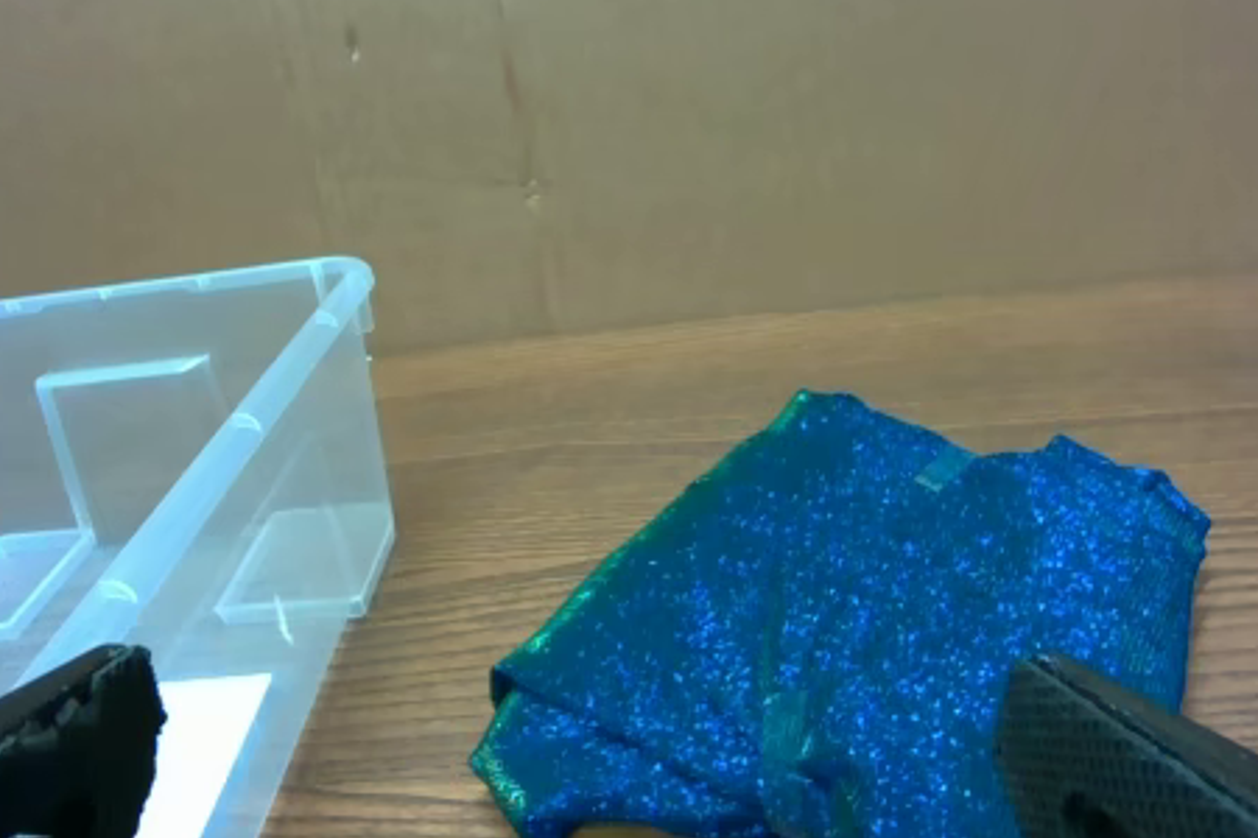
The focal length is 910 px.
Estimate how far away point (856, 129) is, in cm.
57.9
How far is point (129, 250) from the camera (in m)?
0.66
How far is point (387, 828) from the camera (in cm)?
30.1
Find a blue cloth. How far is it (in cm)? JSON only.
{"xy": [747, 694], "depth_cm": 28.5}
